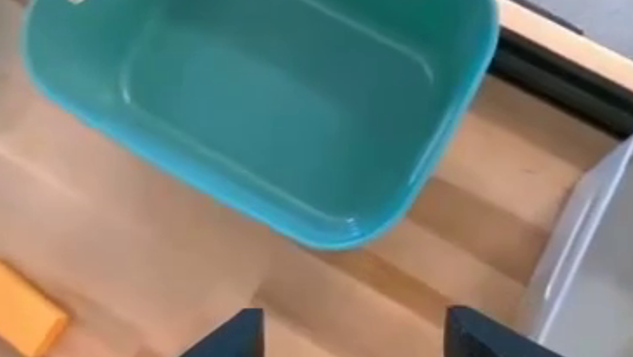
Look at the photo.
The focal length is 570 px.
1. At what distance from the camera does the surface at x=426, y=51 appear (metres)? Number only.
0.331
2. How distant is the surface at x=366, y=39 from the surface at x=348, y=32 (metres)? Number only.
0.012
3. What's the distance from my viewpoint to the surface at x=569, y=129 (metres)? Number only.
0.329
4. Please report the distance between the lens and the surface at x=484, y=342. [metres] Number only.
0.086
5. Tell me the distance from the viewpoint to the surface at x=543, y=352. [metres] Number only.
0.082
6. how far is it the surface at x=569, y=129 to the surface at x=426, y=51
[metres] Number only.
0.093
